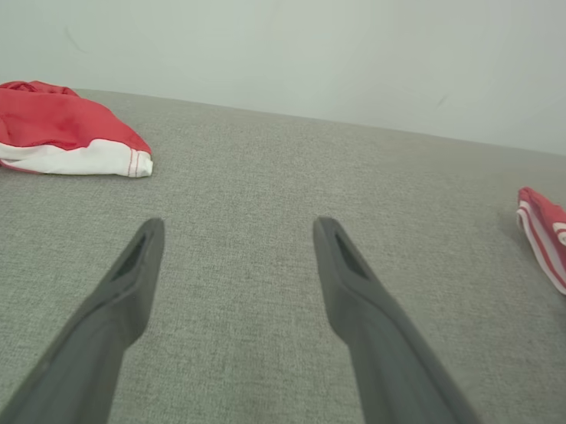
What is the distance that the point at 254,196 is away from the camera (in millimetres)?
271

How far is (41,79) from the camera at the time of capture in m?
0.552

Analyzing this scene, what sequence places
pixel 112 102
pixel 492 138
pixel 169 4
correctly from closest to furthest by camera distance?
pixel 112 102 < pixel 169 4 < pixel 492 138

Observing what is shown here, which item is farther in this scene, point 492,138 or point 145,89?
point 492,138

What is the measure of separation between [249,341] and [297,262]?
6.1cm

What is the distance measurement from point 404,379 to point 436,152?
1.205 feet

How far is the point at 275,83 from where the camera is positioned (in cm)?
58.0

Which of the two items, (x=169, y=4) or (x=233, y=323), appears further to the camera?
(x=169, y=4)

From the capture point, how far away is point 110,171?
0.256 metres

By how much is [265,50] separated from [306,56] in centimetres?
6.2

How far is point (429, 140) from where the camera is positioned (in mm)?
425

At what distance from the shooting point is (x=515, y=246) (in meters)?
0.278

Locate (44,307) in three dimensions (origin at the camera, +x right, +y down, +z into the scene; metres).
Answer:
(-0.122, 0.049, 0.173)

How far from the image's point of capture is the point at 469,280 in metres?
0.243

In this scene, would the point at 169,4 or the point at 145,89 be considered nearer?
the point at 169,4

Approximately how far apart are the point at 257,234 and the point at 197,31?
1.382 feet

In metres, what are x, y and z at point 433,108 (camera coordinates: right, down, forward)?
(0.235, -0.163, 0.614)

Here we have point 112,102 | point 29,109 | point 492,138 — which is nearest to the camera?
point 29,109

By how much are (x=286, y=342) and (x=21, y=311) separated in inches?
5.35

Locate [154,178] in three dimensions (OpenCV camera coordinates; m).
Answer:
(-0.097, -0.025, 0.269)

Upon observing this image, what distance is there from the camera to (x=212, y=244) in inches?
8.86

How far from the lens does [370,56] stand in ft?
1.863

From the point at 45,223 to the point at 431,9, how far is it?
560 millimetres
